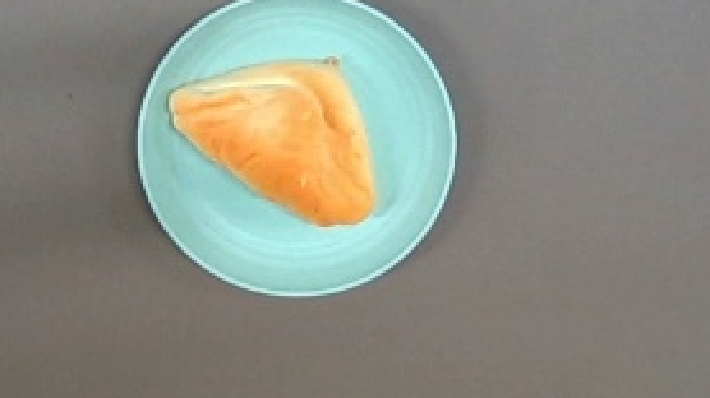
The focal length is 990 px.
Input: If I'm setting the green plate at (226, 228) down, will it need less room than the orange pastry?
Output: no
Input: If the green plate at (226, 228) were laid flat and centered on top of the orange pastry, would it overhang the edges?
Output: yes
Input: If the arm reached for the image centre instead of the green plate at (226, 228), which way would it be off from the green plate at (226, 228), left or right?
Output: right
